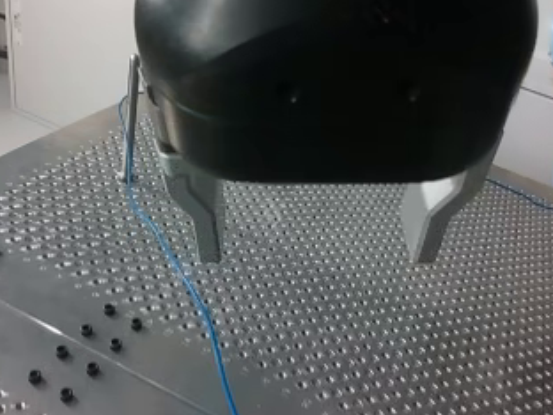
Query: camera to the surface at x=291, y=254 distance pls
Result: About 625 millimeters.
Query: I want to know how far the upright post located at x=132, y=110 is from the camera.
Result: About 624 millimeters.
Query: What distance is the surface at x=378, y=284 from the camera at?
Result: About 615 millimeters.
Query: So is the surface at x=110, y=399 further from the camera than 300 millimeters, would you say?
Result: Yes.
